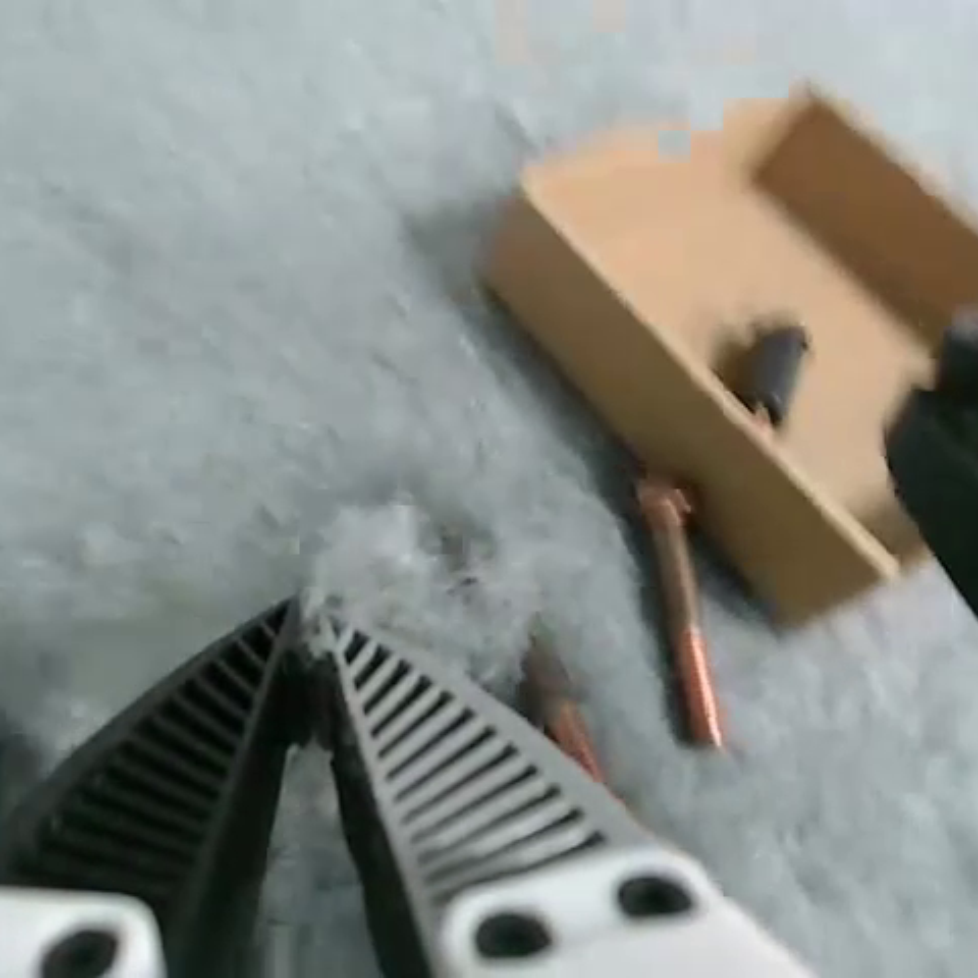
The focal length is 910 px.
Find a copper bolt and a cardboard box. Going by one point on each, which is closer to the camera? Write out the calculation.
Copper bolt: pixel (665, 508), depth ≈ 25.4 cm
Cardboard box: pixel (638, 255), depth ≈ 32.6 cm
Depths: 25.4 < 32.6
Answer: copper bolt
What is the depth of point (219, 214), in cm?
29.9
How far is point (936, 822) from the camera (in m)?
0.232
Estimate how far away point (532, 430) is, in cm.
27.4
